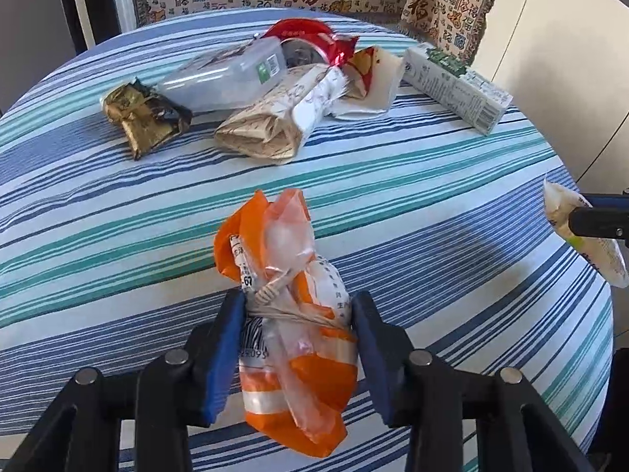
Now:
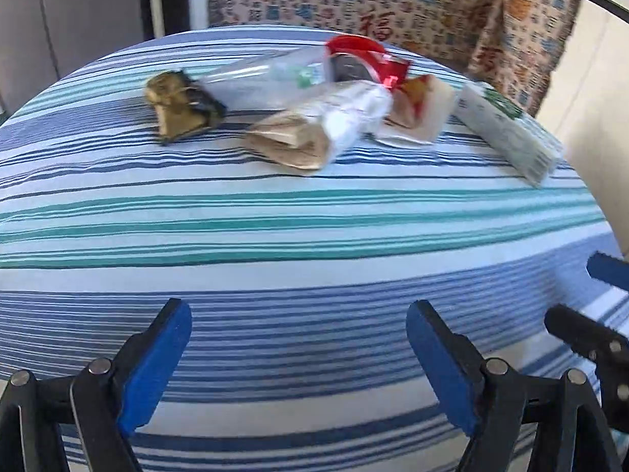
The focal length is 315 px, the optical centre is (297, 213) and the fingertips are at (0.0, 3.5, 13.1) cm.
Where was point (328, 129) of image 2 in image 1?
[297, 120]
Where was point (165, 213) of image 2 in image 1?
[161, 227]
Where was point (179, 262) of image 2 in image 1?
[189, 270]
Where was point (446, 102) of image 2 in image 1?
[395, 72]
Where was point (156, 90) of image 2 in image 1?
[117, 106]
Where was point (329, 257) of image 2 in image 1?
[321, 235]
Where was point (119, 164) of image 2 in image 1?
[99, 188]
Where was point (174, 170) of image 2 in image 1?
[156, 182]
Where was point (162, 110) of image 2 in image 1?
[128, 125]
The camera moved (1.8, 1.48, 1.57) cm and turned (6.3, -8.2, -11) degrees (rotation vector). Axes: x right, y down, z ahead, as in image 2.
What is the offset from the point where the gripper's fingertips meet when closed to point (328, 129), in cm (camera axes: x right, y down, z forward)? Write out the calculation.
Same point in image 1: (297, 120)
Lens distortion: small
Corrected for the turn = (297, 120) rotated by (-6.3, 8.2, 11) degrees = (356, 161)
Disparity in y = 161 − 129 = 32 px
Pixels from centre = 161 − 213 = -52 px
Depth = (focal length × move down − pixels from centre × move ahead) ÷ disparity = (315 × 1.48 − (-52) × 1.57) ÷ 32 = (466.2 − (-81.64)) ÷ 32 = 547.84 ÷ 32 = 17.1 cm
Right of the camera ≈ 1.8 cm
Down from the camera ≈ -4.7 cm
Offset = (right, down, depth) − fingertips = (1.8, -4.7, 17.1) − (0.0, 3.5, 13.1) = (1.8, -8.2, 4.0) cm
Between the fingers? no
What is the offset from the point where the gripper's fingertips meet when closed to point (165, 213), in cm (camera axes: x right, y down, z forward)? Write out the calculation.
Same point in image 1: (161, 227)
Lens distortion: small
Corrected for the turn = (161, 227) rotated by (-6.3, 8.2, 11) degrees = (207, 239)
Disparity in x = 207 − 165 = 42 px
Pixels from centre = 207 − 297 = -90 px
Depth = (focal length × move right − pixels from centre × move ahead) ÷ disparity = (315 × 1.8 − (-90) × 1.57) ÷ 42 = (567 − (-141.3)) ÷ 42 = 708.3 ÷ 42 = 16.9 cm
Right of the camera ≈ -7.5 cm
Down from the camera ≈ 0.0 cm
Offset = (right, down, depth) − fingertips = (-7.5, 0.0, 16.9) − (0.0, 3.5, 13.1) = (-7.5, -3.5, 3.8) cm
Between the fingers? no
